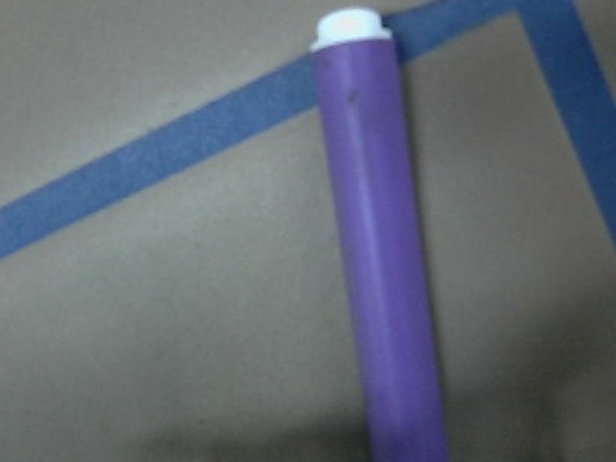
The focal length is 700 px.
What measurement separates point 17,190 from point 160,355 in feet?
0.169

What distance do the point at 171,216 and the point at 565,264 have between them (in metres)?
0.087

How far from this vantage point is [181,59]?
6.11 inches

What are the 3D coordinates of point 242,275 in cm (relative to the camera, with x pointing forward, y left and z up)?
(15.8, 1.5, -1.0)

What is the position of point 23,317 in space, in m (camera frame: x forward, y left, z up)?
(0.169, 0.069, -0.021)

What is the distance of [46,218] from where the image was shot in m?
0.165

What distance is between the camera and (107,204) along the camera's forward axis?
16.2cm

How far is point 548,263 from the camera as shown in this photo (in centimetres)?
14.7

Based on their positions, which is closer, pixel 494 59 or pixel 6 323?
pixel 494 59

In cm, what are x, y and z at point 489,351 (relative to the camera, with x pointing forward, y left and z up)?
(15.2, -4.0, -2.6)

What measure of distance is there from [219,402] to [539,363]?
0.073 metres

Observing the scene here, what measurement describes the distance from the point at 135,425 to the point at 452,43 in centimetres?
11.5

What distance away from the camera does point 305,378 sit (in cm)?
16.0

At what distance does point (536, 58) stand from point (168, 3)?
80 millimetres

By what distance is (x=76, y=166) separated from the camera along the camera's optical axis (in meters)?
0.162

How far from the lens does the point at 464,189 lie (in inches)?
5.87

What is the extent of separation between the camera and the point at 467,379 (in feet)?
0.504

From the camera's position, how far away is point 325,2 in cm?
14.8

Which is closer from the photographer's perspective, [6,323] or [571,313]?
[571,313]

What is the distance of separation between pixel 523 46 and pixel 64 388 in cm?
13.2
